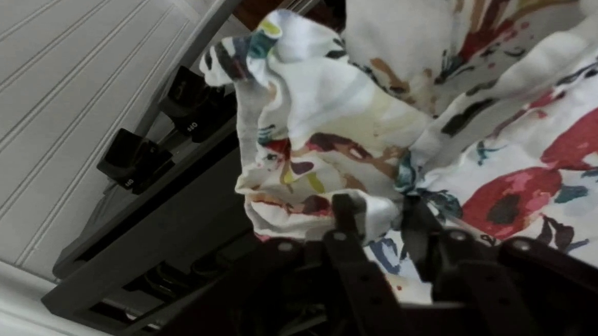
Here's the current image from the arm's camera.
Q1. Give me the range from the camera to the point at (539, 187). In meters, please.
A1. That's 0.182 m.

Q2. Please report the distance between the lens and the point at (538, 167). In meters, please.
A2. The camera is 0.173 m from the point at (538, 167).

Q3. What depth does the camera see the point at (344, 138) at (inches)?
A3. Somewhere near 6.4 in.

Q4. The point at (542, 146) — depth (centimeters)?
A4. Roughly 16.3 cm.

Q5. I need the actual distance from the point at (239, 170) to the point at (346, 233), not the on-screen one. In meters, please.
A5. About 0.104 m, straight-line.

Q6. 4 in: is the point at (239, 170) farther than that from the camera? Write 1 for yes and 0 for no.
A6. 1

